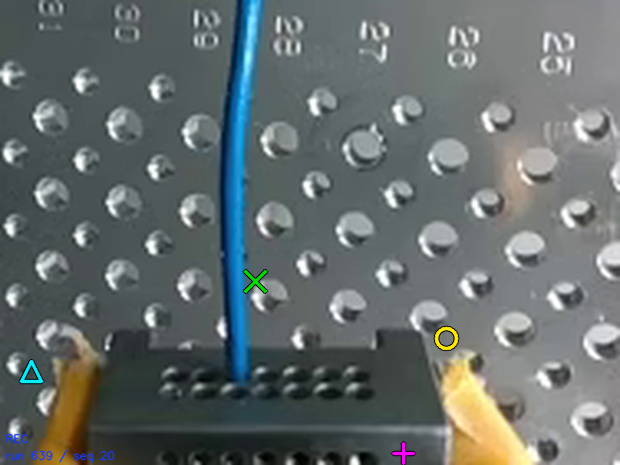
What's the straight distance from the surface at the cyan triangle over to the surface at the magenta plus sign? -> 18.5 cm.
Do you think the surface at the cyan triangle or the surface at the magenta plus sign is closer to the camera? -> The surface at the magenta plus sign.
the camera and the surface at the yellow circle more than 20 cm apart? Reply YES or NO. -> YES.
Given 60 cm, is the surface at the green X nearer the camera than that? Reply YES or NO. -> YES.
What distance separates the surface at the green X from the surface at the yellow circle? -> 4.9 cm.
